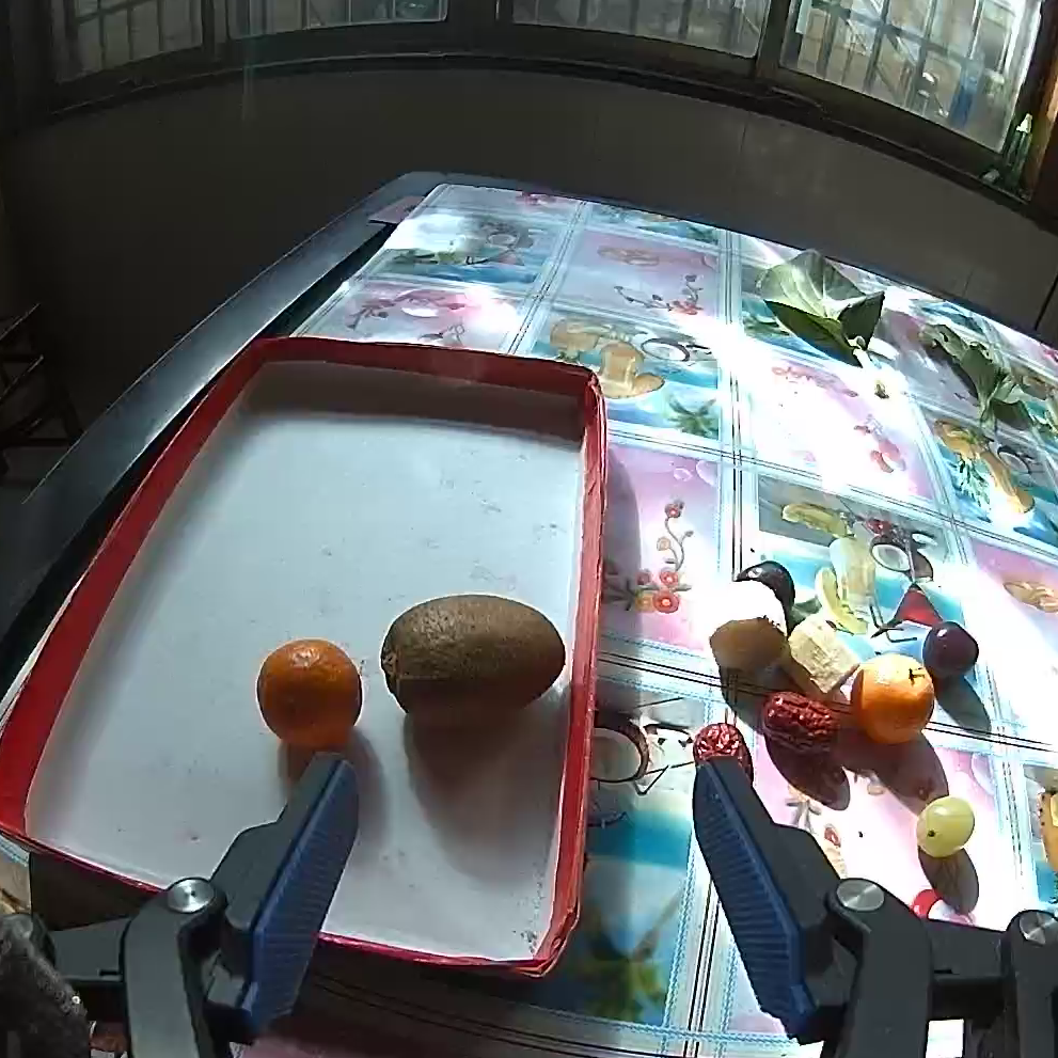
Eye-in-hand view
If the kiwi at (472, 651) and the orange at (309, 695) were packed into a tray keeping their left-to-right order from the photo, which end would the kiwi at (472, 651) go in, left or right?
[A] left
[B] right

[B]

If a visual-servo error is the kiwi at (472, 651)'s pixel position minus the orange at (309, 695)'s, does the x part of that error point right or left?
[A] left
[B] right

[B]

